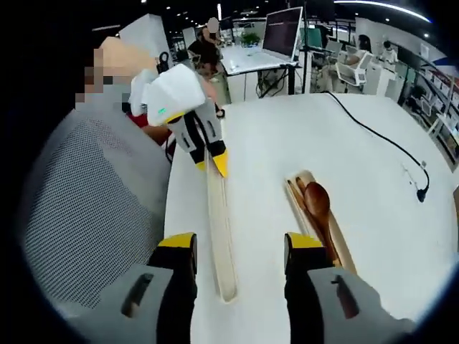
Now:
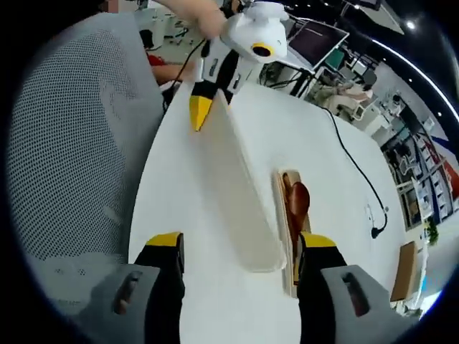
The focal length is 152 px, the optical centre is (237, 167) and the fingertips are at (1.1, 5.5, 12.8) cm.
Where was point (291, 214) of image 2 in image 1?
[313, 217]
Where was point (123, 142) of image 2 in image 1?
[139, 190]
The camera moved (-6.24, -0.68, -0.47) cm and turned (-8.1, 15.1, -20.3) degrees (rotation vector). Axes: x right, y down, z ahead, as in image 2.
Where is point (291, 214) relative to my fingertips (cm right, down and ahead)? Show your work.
Same point in image 1: (313, 217)
Lens distortion: large, but it mostly cancels out here
With the camera's turn undone = (313, 217) rotated by (8.1, -15.1, 20.3) degrees = (251, 205)
Parallax in x = 251 - 291 = -40 px
Pixels from centre = 251 - 237 = 14 px
Depth = (focal length * move right - pixels from centre * move ahead) / parallax = (152 * (-6.24) - 14 * (-0.47)) / (-40) = (-948.48 - (-6.58)) / (-40) = -941.9 / (-40) = 23.5 cm
Right of the camera ~ 9.0 cm
Down from the camera ~ 7.9 cm
Offset = (right, down, depth) - fingertips = (9.0, 7.9, 23.5) - (1.1, 5.5, 12.8) = (7.9, 2.4, 10.7) cm
Between the fingers? no
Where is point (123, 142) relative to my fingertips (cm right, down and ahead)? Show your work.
Same point in image 1: (139, 190)
Lens distortion: large, but it mostly cancels out here
With the camera's turn undone = (139, 190) rotated by (8.1, -15.1, 20.3) degrees = (70, 119)
Parallax in x = 70 - 123 = -53 px
Pixels from centre = 70 - 237 = -167 px
Depth = (focal length * move right - pixels from centre * move ahead) / parallax = (152 * (-6.24) - (-167) * (-0.47)) / (-53) = (-948.48 - 78.49) / (-53) = -1026.97 / (-53) = 19.4 cm
Right of the camera ~ -18.6 cm
Down from the camera ~ -4.0 cm
Offset = (right, down, depth) - fingertips = (-18.6, -4.0, 19.4) - (1.1, 5.5, 12.8) = (-19.7, -9.5, 6.6) cm
Between the fingers? no
